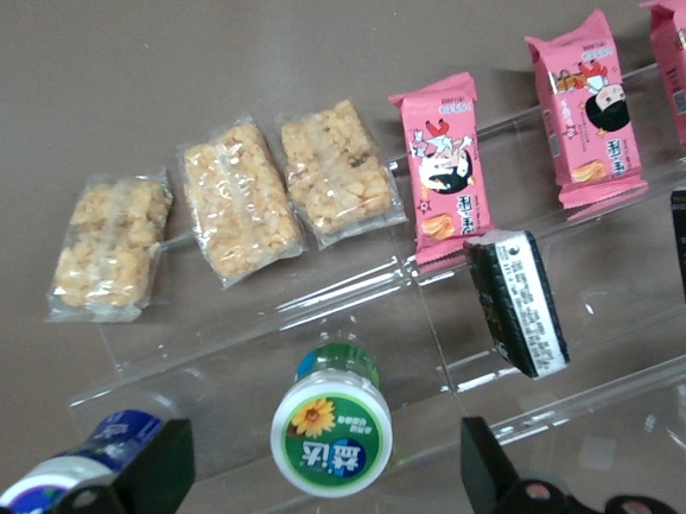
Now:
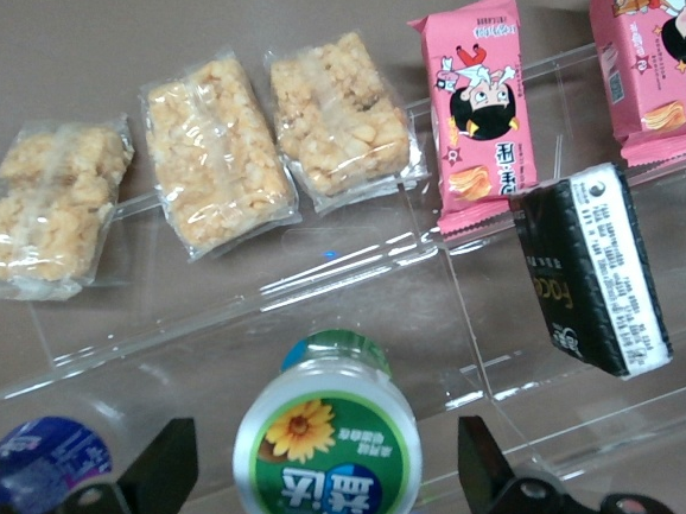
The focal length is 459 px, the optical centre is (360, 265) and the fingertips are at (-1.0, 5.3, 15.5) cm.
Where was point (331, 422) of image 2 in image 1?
[333, 412]
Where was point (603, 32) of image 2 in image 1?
[545, 101]
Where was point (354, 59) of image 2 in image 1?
[347, 124]
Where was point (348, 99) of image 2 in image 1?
[343, 155]
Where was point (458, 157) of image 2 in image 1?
[428, 207]
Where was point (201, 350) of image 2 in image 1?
[235, 359]
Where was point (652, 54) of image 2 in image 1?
[578, 123]
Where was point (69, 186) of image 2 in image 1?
[127, 231]
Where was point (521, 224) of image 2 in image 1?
[471, 265]
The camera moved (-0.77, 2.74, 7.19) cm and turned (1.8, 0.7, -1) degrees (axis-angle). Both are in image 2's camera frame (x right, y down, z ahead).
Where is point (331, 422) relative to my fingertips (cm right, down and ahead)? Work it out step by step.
In image 1: (333, 412)
Lens distortion: small
Without the rotation = (333, 412) rotated by (-1.8, -0.7, 1) degrees = (324, 428)
Disparity in x = 324 - 331 = -7 px, too small to triangulate
Estimated depth ≈ 12.9 cm
Right of the camera = (x - centre x) × depth / focal length = (331 - 360) × 12.9 / 459 = -0.8 cm
Down from the camera = (y - centre y) × depth / focal length = (422 - 265) × 12.9 / 459 = 4.4 cm
Offset = (right, down, depth) - fingertips = (-0.8, 4.4, 12.9) - (-1.0, 5.3, 15.5) = (0.2, -0.9, -2.6) cm
Between the fingers? maybe
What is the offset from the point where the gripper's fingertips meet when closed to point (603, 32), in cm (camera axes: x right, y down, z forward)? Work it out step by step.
In image 1: (545, 101)
Lens distortion: small
Without the rotation = (545, 101) rotated by (-1.8, -0.7, 1) degrees = (539, 121)
Disparity in y = 121 - 32 = 89 px
Pixels from centre = 121 - 265 = -144 px
Depth = (focal length × move down - pixels from centre × move ahead) / disparity = (459 × 2.74 - (-144) × 7.19) / 89 = (1257.66 - (-1035.36)) / 89 = 2293.02 / 89 = 25.8 cm
Right of the camera ≈ 13.9 cm
Down from the camera ≈ -13.3 cm
Offset = (right, down, depth) - fingertips = (13.9, -13.3, 25.8) - (-1.0, 5.3, 15.5) = (14.9, -18.6, 10.3) cm
Between the fingers? no
